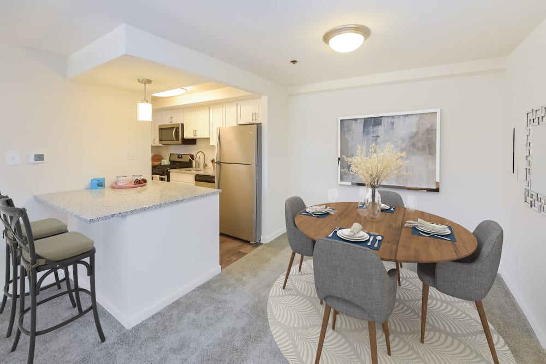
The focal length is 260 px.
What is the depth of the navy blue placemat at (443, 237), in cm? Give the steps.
Edge pixels: (411, 228), (455, 236)
Actual size ≈ 31.8 cm
Size in the image = √((455 - 411)² + (236 - 228)²) = 45 px
Distance = focal length · actual size / size in the image = 260 · 31.8 / 45 = 183.7 cm
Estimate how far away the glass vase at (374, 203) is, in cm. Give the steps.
Edge pixels: (372, 187), (375, 219)
Actual size ≈ 28.9 cm
Size in the image = √((375 - 372)² + (219 - 187)²) = 32 px
Distance = focal length · actual size / size in the image = 260 · 28.9 / 32 = 234.8 cm
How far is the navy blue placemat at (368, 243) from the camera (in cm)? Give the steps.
Edge pixels: (330, 232), (381, 243)
Actual size ≈ 34.1 cm
Size in the image = √((381 - 330)² + (243 - 232)²) = 52 px
Distance = focal length · actual size / size in the image = 260 · 34.1 / 52 = 170.5 cm
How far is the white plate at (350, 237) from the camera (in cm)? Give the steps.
Edge pixels: (336, 232), (368, 238)
Actual size ≈ 22.0 cm
Size in the image = √((368 - 336)² + (238 - 232)²) = 33 px
Distance = focal length · actual size / size in the image = 260 · 22.0 / 33 = 173.3 cm
